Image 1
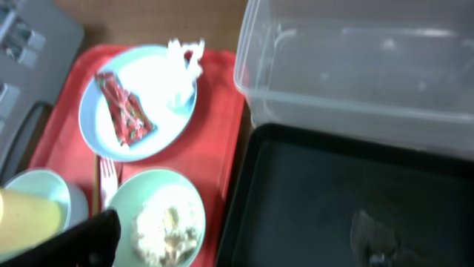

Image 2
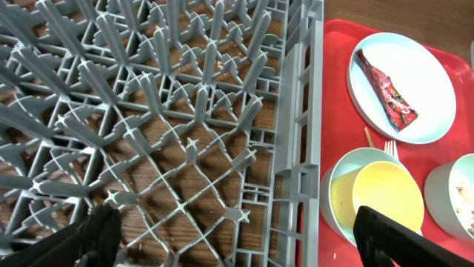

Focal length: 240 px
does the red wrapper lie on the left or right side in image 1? Left
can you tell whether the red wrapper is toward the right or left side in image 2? Right
